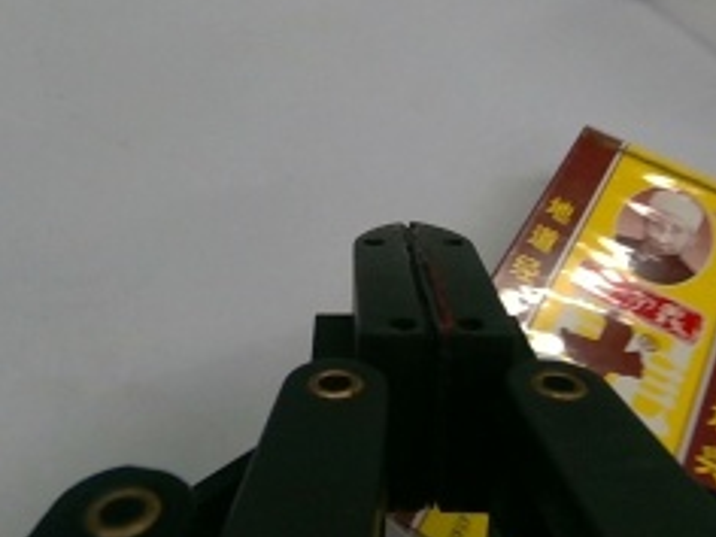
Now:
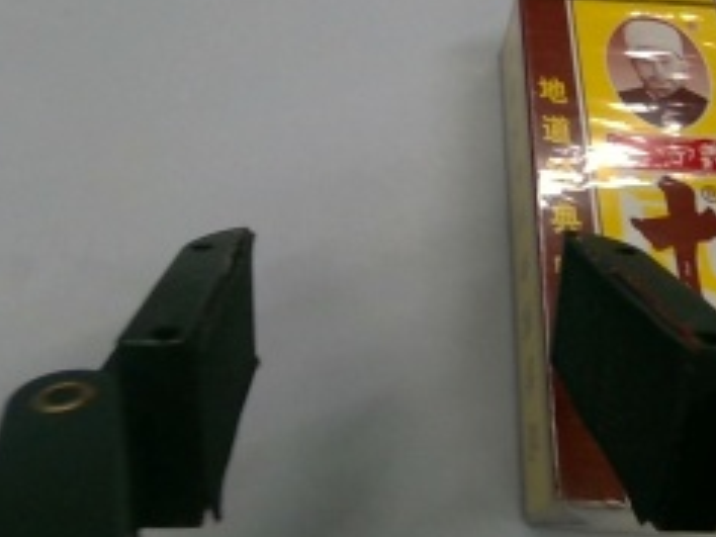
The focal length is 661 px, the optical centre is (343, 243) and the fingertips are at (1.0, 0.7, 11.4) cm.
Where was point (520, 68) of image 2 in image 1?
[545, 186]
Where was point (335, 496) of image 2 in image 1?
out of view
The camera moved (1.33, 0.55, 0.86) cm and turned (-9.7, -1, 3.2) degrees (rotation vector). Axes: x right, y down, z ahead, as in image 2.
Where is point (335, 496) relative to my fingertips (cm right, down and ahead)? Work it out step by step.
Match in image 1: out of view, so can't triangulate
Depth by eye: about 12.7 cm
Right of the camera = (x - centre x) * depth / focal length = (335 - 343) * 12.7 / 661 = -0.2 cm
Down from the camera = (y - centre y) * depth / focal length = (496 - 243) * 12.7 / 661 = 4.9 cm
From the fingertips = (right, down, depth) - fingertips = (-0.2, 4.9, 12.7) - (1.0, 0.7, 11.4) = (-1.2, 4.2, 1.3) cm
Would closing now pinch that exact spot? no
